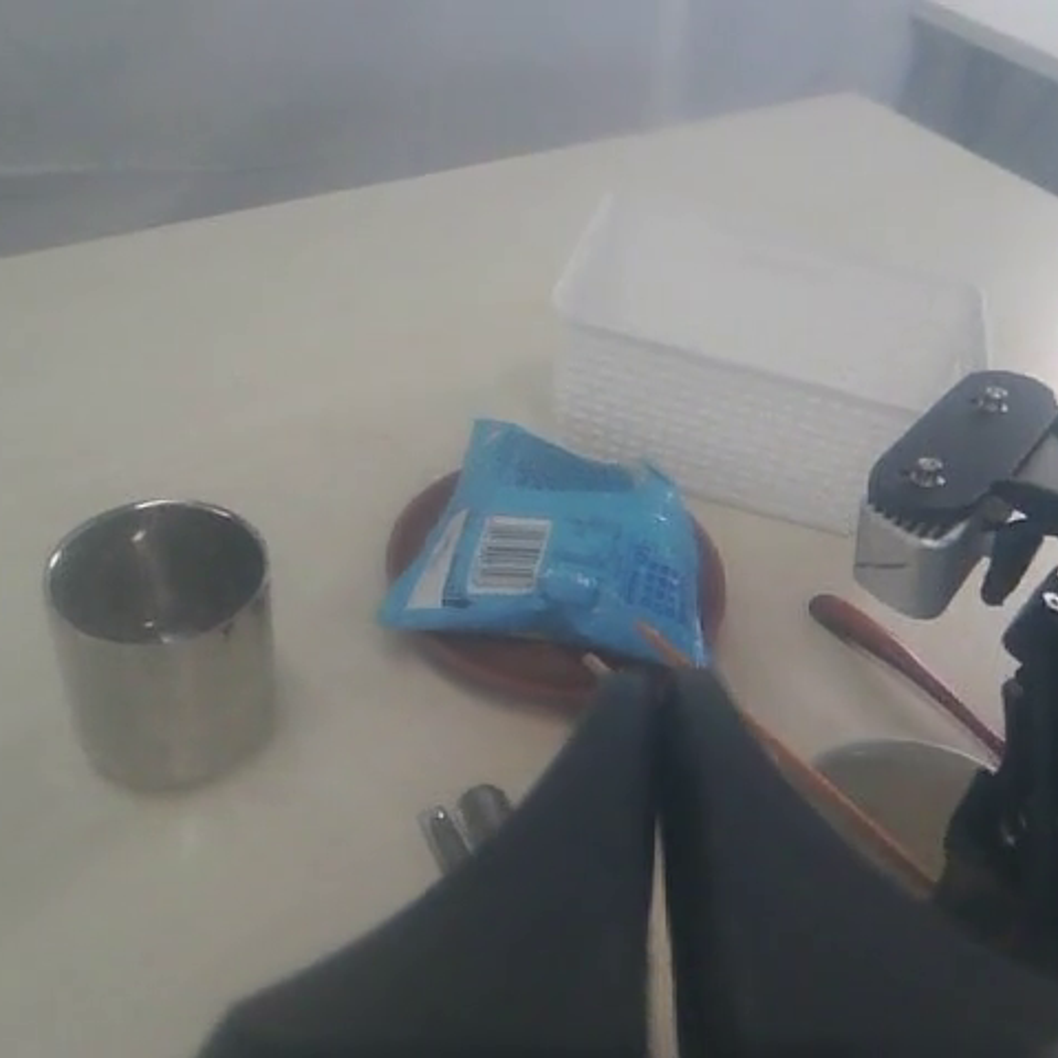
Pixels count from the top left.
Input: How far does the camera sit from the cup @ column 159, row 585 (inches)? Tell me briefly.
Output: From where the picture was taken, the cup @ column 159, row 585 is about 14.9 in away.
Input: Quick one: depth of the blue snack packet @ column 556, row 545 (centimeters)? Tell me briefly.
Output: The range from the camera to the blue snack packet @ column 556, row 545 is 43.7 cm.
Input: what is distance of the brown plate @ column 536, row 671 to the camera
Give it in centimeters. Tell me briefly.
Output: The range from the camera to the brown plate @ column 536, row 671 is 44.0 cm.
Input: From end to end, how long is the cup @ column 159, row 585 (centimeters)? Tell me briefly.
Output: Physically, the cup @ column 159, row 585 is about 10.1 cm in length.
